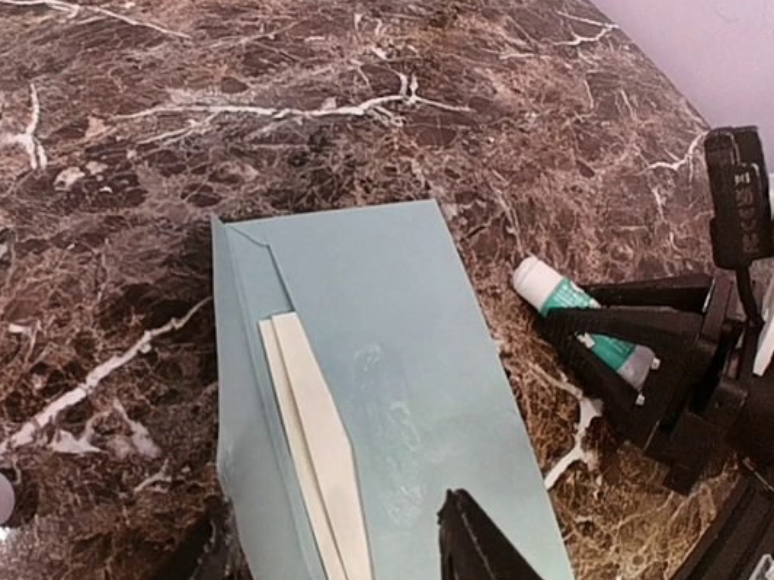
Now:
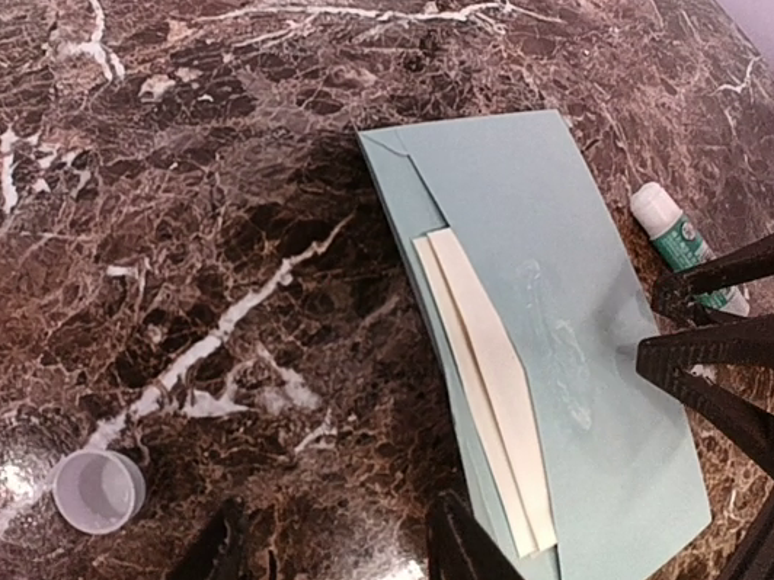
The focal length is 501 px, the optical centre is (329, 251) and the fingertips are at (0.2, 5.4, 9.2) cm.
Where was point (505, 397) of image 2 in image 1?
[330, 470]
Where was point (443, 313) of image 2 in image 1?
[277, 389]
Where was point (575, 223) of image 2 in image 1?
[431, 309]
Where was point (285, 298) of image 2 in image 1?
[142, 364]
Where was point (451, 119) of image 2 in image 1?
[323, 211]
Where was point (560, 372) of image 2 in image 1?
[391, 450]
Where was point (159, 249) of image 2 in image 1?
[49, 314]
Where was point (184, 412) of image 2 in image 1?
[50, 446]
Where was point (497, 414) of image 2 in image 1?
[321, 486]
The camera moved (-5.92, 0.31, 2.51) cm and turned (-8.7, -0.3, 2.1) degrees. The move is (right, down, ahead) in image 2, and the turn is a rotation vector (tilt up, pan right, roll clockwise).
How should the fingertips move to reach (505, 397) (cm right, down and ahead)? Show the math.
In image 1: (330, 470)
Lens distortion: too large to triangulate
Depth ≈ 16.6 cm
Right of the camera ≈ 6.3 cm
Down from the camera ≈ 5.2 cm
From the fingertips = (right, down, depth) - fingertips = (6.3, 5.2, 16.6) - (0.2, 5.4, 9.2) = (6.1, -0.2, 7.4) cm
Would closing now pinch that exact spot? no
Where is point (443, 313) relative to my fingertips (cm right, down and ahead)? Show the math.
In image 1: (277, 389)
Lens distortion: small
Without the rotation = (277, 389) rotated by (8.7, 0.3, -2.1) degrees = (285, 312)
Shift in x = 285 - 443 = -158 px
Pixels from centre = 285 - 329 = -44 px
Depth = (focal length · move right - pixels from centre · move ahead) / shift = (501 · (-5.92) - (-44) · 2.51) / (-158) = (-2965.92 - (-110.44)) / (-158) = -2855.48 / (-158) = 18.1 cm
Right of the camera = (x - centre x) · depth / focal length = (443 - 329) · 18.1 / 501 = 4.1 cm
Down from the camera = (y - centre y) · depth / focal length = (313 - 251) · 18.1 / 501 = 2.2 cm
From the fingertips = (right, down, depth) - fingertips = (4.1, 2.2, 18.1) - (0.2, 5.4, 9.2) = (3.9, -3.2, 8.9) cm
Would closing now pinch that exact spot? no
